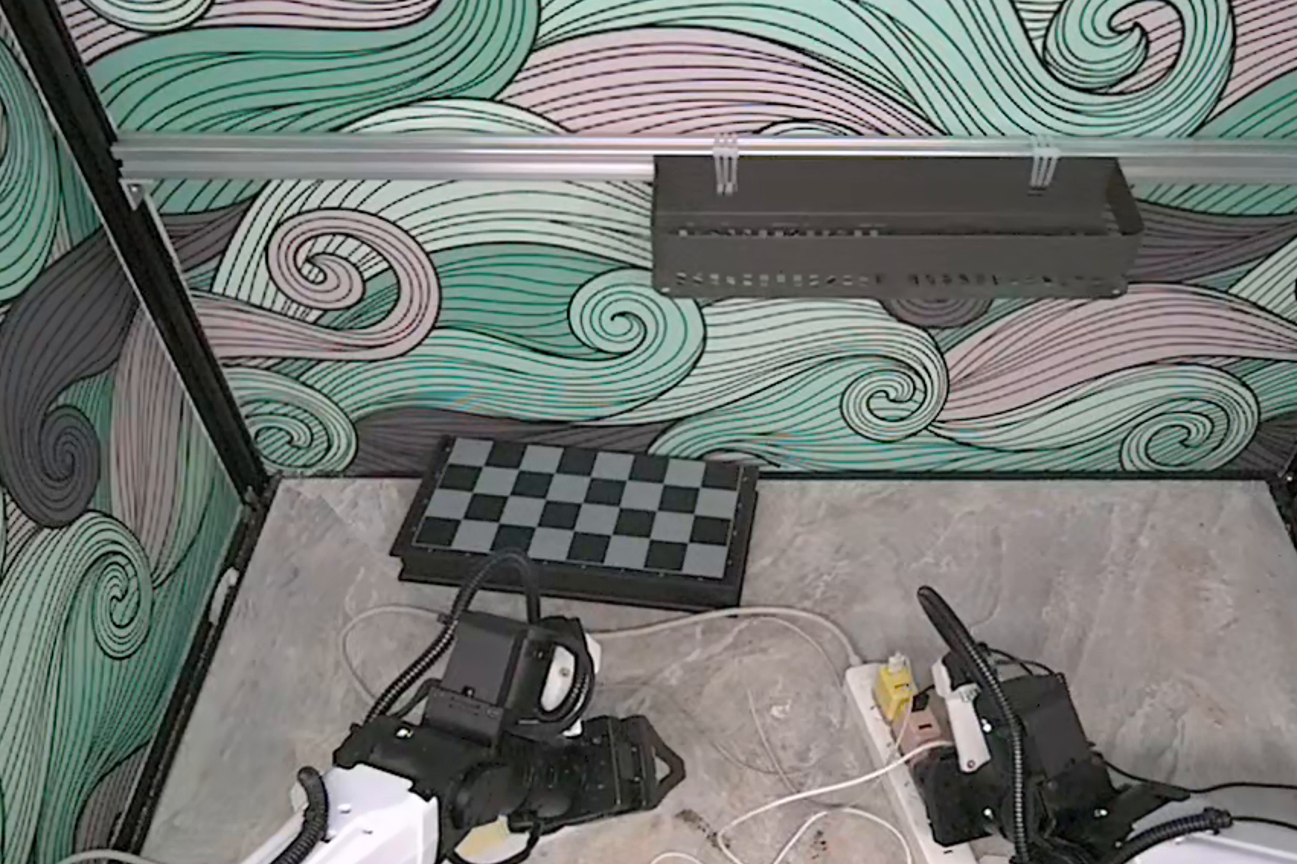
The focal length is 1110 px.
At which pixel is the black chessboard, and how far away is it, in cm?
(589, 515), 115.7 cm
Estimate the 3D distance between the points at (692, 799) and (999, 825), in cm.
30.5
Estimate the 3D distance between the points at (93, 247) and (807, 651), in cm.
74.8
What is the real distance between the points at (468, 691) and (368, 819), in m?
0.13
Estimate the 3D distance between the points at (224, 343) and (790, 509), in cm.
62.7
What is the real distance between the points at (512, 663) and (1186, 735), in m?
0.67
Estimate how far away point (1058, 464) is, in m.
1.27
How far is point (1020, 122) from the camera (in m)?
0.97
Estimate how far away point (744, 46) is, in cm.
91.0
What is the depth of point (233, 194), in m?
1.02
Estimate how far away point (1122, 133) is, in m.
0.97
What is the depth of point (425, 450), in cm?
122.8
